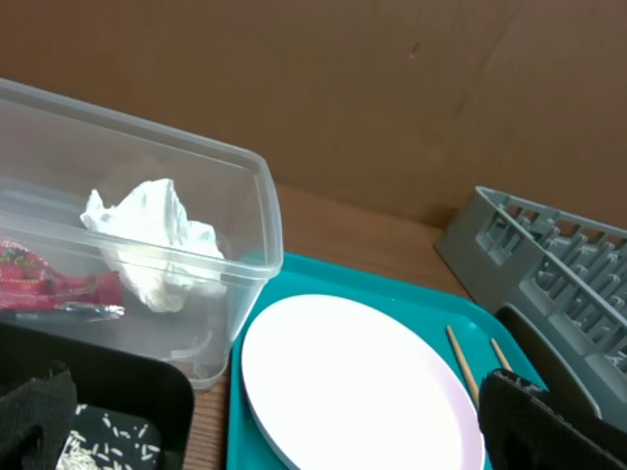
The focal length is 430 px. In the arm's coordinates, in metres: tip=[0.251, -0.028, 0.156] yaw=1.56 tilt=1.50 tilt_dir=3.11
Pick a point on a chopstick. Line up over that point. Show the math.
Chopstick: at (453, 340)
Spot straight below the gripper: below the picture
Error right in the picture ~ 0.242 m
Error up in the picture ~ 0.254 m
Picture right, in the arm's axes = (cos(yaw), sin(yaw)) = (cos(1.56), sin(1.56)) = (0.011, 1.000)
Picture up, in the arm's axes = (-sin(yaw), cos(yaw)) = (-1.000, 0.011)
Move = error right * picture right + error up * picture up = 0.242 * (0.011, 1.000) + 0.254 * (-1.000, 0.011) = (-0.251, 0.245) m
Target = tip + move = (0.251, -0.028) + (-0.251, 0.245) = (0.000, 0.217) m
Length of the move = sqrt((-0.251)**2 + 0.245**2) = 0.351 m
Lined up to begin with (within 0.02 m)? 0.351 >= 0.02, so no
